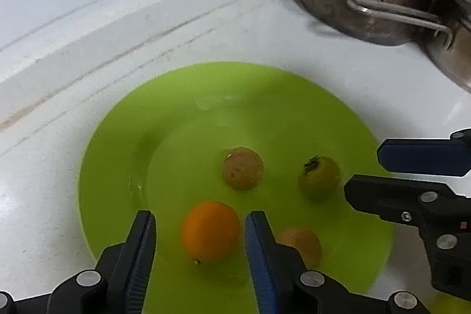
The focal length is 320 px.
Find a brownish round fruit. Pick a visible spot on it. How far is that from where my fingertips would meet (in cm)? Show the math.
Where the fingertips would meet: at (199, 221), depth ≈ 13.1 cm
Brownish round fruit: at (243, 168), depth ≈ 19.9 cm
Ahead = object depth - fingertip depth = 19.9 - 13.1 = 6.8 cm
Right of the fingertips ≈ 2.7 cm
Down from the fingertips ≈ -1.6 cm
Total distance = √(ahead² + right² + down²) = √(6.8² + 2.7² + (-1.6)²) = 7.5 cm
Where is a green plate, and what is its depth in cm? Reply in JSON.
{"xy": [204, 94], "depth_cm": 26.2}
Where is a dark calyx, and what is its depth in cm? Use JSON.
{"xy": [311, 164], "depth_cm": 20.3}
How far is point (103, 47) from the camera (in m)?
0.290
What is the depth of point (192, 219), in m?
0.173
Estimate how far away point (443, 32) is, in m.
0.302
